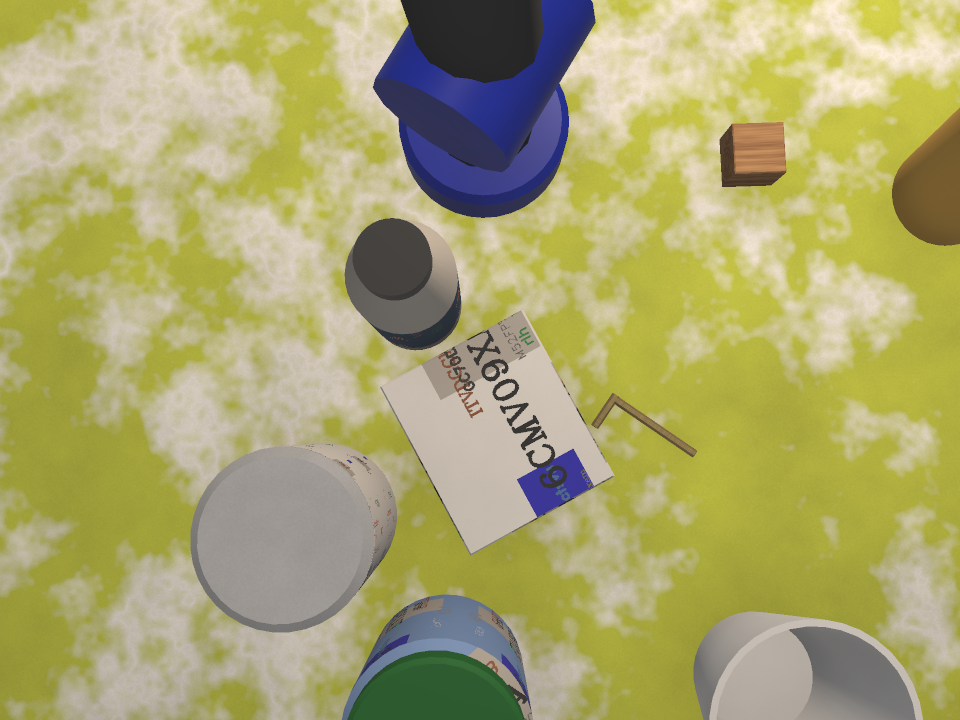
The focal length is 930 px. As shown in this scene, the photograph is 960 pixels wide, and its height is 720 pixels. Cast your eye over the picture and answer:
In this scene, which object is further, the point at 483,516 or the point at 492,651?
the point at 483,516

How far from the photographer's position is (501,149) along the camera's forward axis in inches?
14.29

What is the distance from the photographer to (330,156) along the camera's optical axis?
0.49 metres

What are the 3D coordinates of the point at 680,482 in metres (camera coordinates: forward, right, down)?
(0.480, 0.104, 0.063)

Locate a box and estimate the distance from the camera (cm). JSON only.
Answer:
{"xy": [497, 432], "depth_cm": 45.1}

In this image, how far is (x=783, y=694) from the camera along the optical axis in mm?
468

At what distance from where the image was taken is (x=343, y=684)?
472 mm

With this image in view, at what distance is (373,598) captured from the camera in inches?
18.72

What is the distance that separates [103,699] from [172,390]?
16.0 centimetres

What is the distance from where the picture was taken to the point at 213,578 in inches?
14.48

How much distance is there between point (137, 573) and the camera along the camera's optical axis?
0.48 m

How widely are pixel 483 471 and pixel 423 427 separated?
3.6 centimetres

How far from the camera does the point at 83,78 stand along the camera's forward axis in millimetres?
497

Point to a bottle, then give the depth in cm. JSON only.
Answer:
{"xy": [404, 283], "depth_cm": 35.3}

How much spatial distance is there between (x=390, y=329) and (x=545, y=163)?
0.13 metres

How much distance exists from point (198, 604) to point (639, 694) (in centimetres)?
23.0

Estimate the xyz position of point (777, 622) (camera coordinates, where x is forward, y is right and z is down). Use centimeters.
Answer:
(39.8, 12.7, 11.2)

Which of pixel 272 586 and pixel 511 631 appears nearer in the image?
pixel 272 586

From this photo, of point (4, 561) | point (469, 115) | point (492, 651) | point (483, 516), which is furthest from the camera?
point (4, 561)
